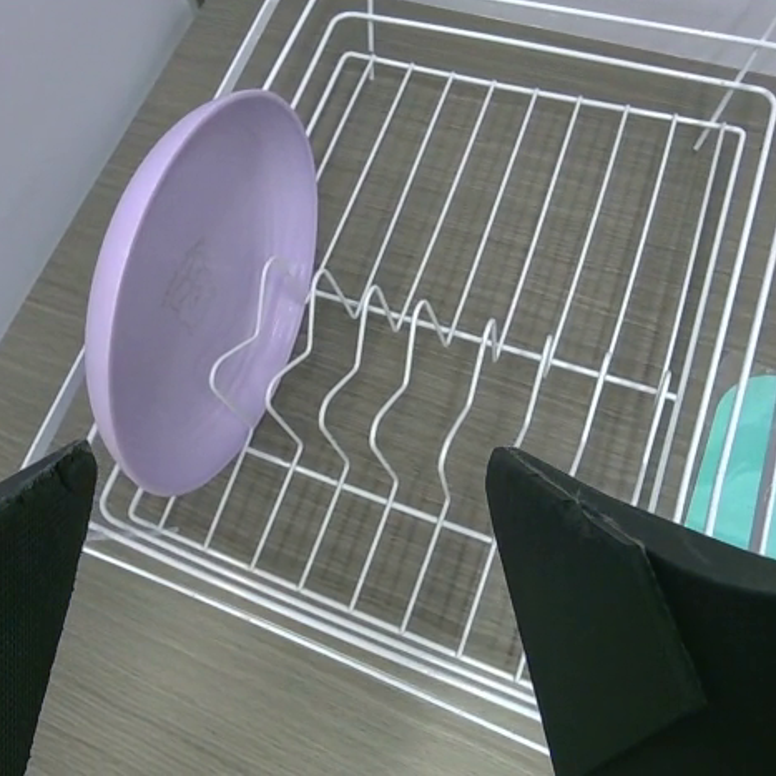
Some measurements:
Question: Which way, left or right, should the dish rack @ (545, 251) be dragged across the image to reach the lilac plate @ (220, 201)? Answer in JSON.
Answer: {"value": "left"}

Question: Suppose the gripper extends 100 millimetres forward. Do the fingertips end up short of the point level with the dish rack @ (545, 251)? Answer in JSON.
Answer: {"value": true}

